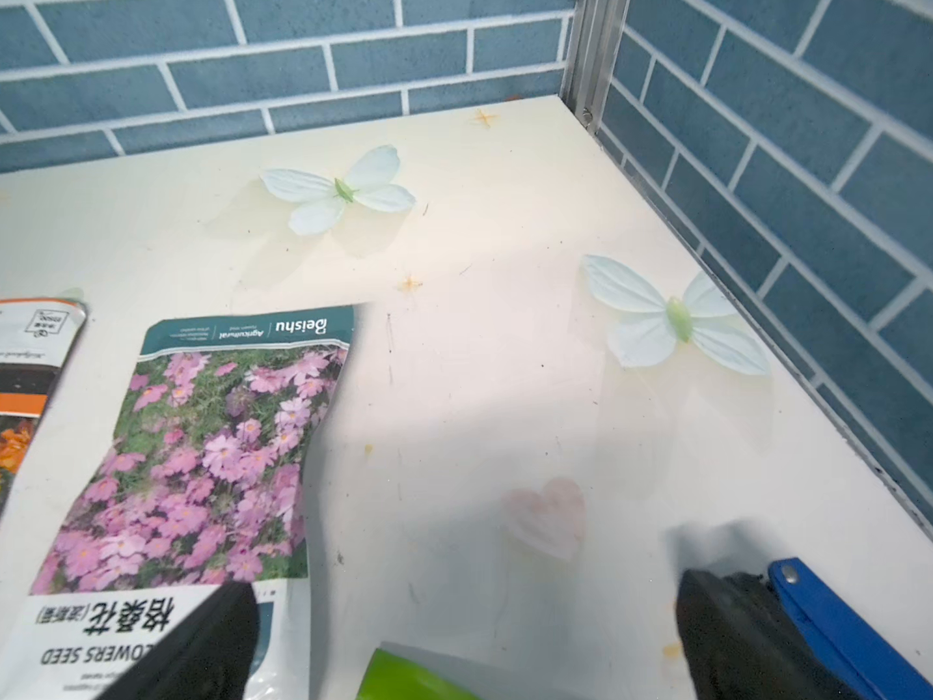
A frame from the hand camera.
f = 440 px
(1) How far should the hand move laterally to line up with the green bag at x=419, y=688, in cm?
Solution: left: 1.3 cm
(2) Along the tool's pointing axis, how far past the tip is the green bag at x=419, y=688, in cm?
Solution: about 2.3 cm
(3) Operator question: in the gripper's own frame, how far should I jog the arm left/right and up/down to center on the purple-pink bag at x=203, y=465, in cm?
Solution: left: 11.2 cm, down: 4.4 cm
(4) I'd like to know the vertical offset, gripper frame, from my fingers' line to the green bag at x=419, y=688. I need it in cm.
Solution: down: 8.1 cm
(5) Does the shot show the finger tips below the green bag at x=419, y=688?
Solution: no
